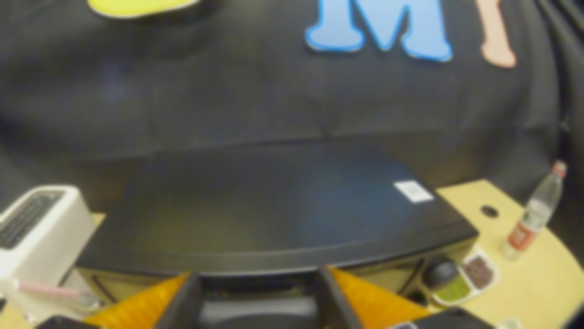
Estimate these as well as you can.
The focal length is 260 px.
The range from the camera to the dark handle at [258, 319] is 12.7 centimeters.
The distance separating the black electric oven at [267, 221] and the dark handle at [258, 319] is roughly 9.0 centimeters.
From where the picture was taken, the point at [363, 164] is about 30.2 centimeters away.
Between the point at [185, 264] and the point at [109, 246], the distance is 7.0 centimeters.
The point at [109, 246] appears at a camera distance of 15.0 centimeters.
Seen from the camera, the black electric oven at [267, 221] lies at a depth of 19.9 centimeters.
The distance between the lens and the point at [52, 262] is 17.4 centimeters.
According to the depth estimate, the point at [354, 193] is 23.8 centimeters from the camera.
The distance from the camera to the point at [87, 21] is 27.7 centimeters.
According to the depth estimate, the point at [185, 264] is 14.8 centimeters from the camera.
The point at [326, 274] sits 13.8 centimeters from the camera.
